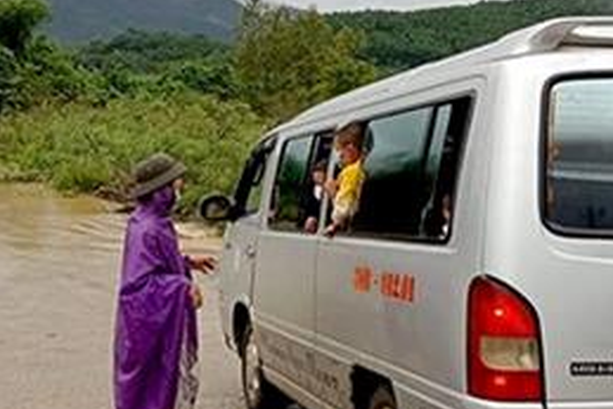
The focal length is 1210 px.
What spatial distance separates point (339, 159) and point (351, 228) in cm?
43

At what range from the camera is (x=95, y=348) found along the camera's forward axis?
10.4 meters

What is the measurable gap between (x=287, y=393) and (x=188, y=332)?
3.73ft

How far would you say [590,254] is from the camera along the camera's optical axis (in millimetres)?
3856

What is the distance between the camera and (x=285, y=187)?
673 centimetres

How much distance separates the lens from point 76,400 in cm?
820

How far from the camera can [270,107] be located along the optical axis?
41221mm

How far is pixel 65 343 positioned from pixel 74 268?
6001mm

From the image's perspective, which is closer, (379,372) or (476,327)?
(476,327)

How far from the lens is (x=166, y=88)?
162ft

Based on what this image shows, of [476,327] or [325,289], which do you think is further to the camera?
[325,289]

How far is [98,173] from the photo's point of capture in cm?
3075

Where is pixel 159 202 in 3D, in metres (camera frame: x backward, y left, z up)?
(-5.51, 0.67, 0.01)

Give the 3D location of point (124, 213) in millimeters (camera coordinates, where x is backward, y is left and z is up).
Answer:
(-25946, 3915, -203)

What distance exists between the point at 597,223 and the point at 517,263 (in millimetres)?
306

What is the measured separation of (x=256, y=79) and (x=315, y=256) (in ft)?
125

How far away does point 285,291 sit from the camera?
6.32 metres

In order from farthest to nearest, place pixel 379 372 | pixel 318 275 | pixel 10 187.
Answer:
1. pixel 10 187
2. pixel 318 275
3. pixel 379 372

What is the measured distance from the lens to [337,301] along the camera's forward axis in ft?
17.7

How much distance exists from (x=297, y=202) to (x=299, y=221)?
17cm

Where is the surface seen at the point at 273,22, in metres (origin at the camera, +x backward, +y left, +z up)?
(-42.83, 1.18, 6.45)

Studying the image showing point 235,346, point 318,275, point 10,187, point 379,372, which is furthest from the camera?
point 10,187

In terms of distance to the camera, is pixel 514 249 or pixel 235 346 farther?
pixel 235 346
